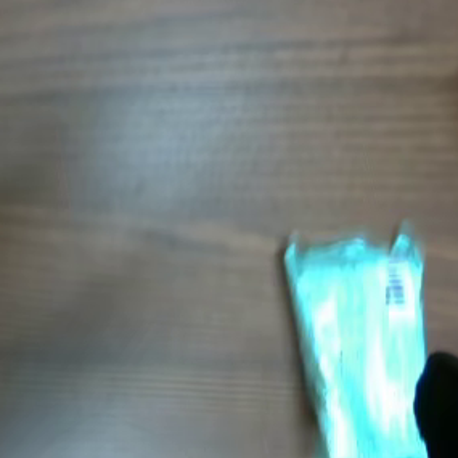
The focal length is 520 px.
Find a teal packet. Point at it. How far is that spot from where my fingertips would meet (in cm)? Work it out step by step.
Where the fingertips would meet: at (153, 375), depth ≈ 9.5 cm
Teal packet: at (355, 278), depth ≈ 27.8 cm
Forward = object depth - fingertip depth = 27.8 - 9.5 = 18.3 cm
Right of the fingertips ≈ 10.6 cm
Down from the fingertips ≈ 1.3 cm
Straight-line distance = √(forward² + right² + down²) = √(18.3² + 10.6² + 1.3²) = 21.2 cm
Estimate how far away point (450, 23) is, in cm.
30.6
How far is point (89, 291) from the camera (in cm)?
27.8
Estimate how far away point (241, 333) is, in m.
0.292
